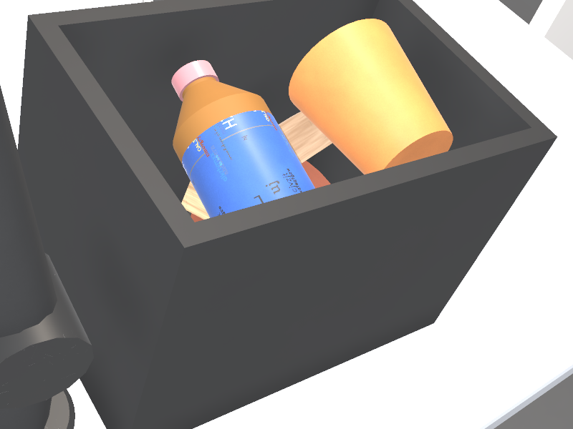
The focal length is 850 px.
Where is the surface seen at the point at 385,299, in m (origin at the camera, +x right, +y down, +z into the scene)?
(0.074, 0.064, 0.631)

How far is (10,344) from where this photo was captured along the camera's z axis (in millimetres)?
431

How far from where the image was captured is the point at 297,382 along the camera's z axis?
655mm

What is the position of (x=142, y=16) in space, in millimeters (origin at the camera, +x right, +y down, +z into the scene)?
(-94, -129, 551)

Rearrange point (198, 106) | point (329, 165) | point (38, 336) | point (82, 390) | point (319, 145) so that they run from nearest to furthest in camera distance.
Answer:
point (38, 336) < point (198, 106) < point (82, 390) < point (319, 145) < point (329, 165)

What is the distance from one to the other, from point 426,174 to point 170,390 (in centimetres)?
21.0

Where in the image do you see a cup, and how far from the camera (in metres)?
(369,98), 0.578 metres

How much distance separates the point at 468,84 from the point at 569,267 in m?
0.302

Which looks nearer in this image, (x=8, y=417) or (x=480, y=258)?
(x=8, y=417)

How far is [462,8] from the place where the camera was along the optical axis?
1158 mm

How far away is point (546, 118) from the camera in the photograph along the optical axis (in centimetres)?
102.3

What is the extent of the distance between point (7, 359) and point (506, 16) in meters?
0.944

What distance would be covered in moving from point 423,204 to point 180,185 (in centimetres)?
24.3

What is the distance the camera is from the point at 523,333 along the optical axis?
29.93 inches

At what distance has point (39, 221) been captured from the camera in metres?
0.593

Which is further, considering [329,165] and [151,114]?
[329,165]

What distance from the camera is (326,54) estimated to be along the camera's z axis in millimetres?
591

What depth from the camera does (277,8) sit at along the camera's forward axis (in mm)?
619
